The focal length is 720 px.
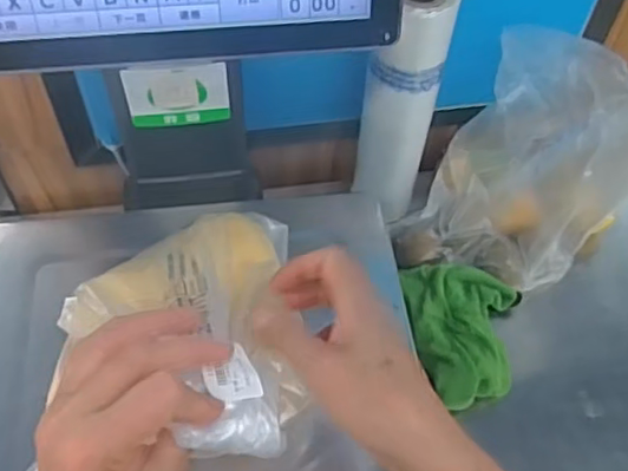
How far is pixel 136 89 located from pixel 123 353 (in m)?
0.336

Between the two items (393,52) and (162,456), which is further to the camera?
(393,52)

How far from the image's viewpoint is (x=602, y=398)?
0.712 metres

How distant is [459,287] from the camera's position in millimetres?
748

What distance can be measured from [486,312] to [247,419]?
452 mm

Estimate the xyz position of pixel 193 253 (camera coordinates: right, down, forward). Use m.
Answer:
(-0.081, 0.012, 0.484)

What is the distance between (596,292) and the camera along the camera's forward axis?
78.5 centimetres

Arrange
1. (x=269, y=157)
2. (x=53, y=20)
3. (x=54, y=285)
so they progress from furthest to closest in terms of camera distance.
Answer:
(x=269, y=157) > (x=54, y=285) > (x=53, y=20)

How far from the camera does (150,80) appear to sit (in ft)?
2.005

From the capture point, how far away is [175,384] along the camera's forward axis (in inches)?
12.75

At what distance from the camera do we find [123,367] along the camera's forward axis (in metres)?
0.337

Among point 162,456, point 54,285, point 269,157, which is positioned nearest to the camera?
point 162,456

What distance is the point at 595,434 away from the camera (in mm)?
686

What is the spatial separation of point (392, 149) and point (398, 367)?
15.39 inches

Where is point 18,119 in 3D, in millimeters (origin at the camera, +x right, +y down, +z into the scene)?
(-291, -114, 710)

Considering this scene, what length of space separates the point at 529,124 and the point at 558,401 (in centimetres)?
27.7

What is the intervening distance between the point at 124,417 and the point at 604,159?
50.5 cm

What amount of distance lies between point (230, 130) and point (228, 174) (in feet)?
0.201

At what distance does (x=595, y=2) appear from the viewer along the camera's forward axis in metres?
0.694

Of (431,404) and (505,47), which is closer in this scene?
(431,404)

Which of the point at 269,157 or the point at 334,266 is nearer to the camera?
the point at 334,266

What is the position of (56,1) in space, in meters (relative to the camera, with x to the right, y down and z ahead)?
(-0.171, -0.155, 0.474)

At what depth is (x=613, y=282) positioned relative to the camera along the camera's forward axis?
781 mm
